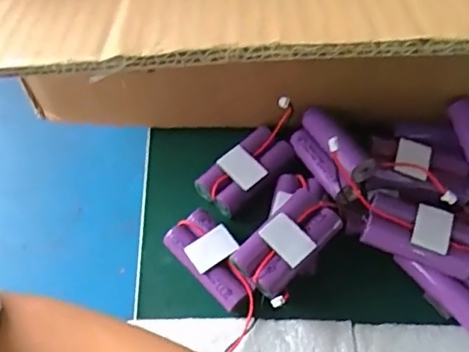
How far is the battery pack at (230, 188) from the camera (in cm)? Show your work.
Opposite edges: (213, 202), (284, 141)
Physical size ≈ 6.6 cm
Size in the image = √((284 - 213)² + (202 - 141)²) = 94 px
Focal length ≈ 570 px
Depth = focal length · physical size / size in the image = 570 · 6.6 / 94 = 40.0 cm
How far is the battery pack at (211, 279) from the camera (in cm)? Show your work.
Opposite edges: (170, 228), (245, 310)
Physical size ≈ 7.2 cm
Size in the image = √((245 - 170)² + (310 - 228)²) = 111 px
Depth = focal length · physical size / size in the image = 570 · 7.2 / 111 = 37.0 cm
